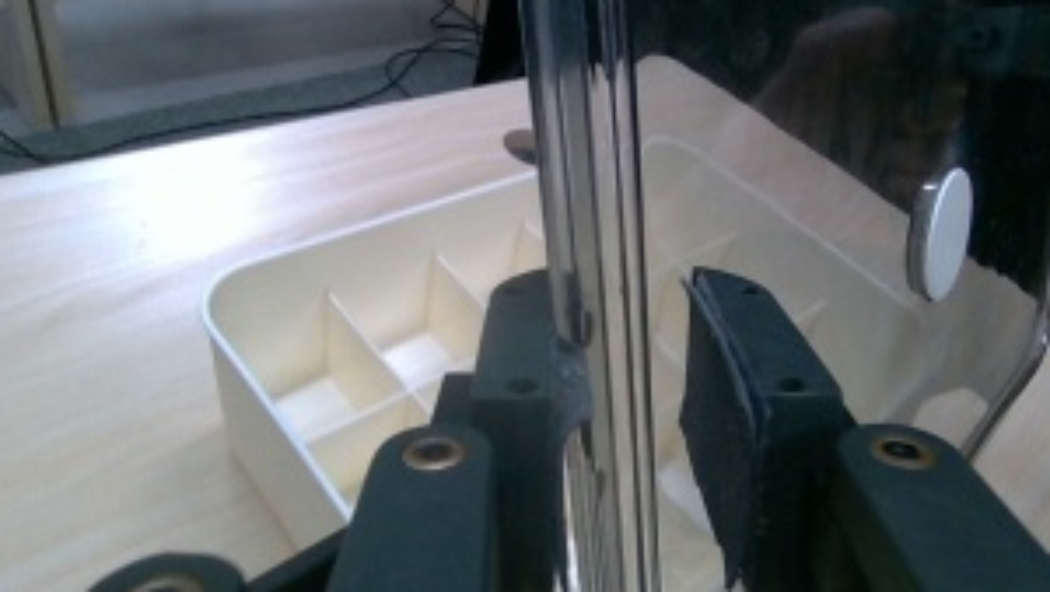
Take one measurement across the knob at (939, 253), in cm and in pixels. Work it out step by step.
Physical span ≈ 4.0 cm
Edge pixels: (939, 173), (939, 299)
Span in pixels = 299 − 173 = 126 px
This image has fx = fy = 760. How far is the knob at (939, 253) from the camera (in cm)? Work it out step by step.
Distance from the camera = focal length × physical span ÷ span in pixels = 760 × 4.0 ÷ 126 = 24.1 cm
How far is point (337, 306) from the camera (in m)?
0.323
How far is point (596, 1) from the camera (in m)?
0.078
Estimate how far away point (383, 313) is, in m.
0.359
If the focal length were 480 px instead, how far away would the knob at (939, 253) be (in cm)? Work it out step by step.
Distance from the camera = focal length × physical span ÷ span in pixels = 480 × 4.0 ÷ 126 = 15.2 cm
